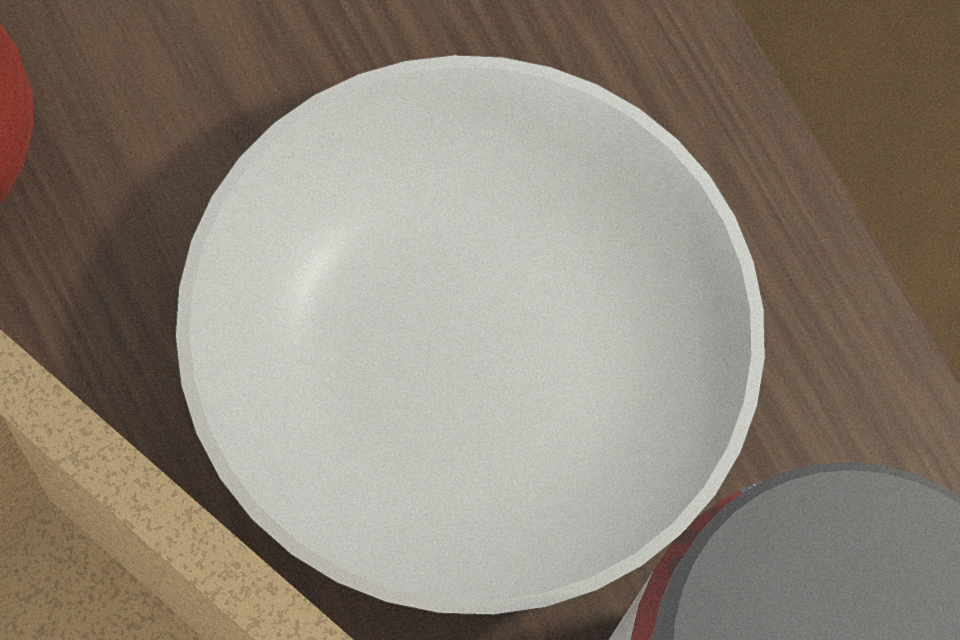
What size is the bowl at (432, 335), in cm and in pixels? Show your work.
Actual size ≈ 13.3 cm
Edges: (176, 335), (763, 335)
Size in pixels = 763 - 176 = 587 px
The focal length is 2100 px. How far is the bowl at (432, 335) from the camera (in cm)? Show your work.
Depth = focal length · actual size / size in pixels = 2100 · 13.3 / 587 = 47.6 cm
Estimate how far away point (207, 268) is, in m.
0.479
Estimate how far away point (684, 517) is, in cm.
46.3
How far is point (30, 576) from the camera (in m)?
0.476
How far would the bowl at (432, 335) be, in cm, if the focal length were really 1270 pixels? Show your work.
Depth = focal length · actual size / size in pixels = 1270 · 13.3 / 587 = 28.8 cm
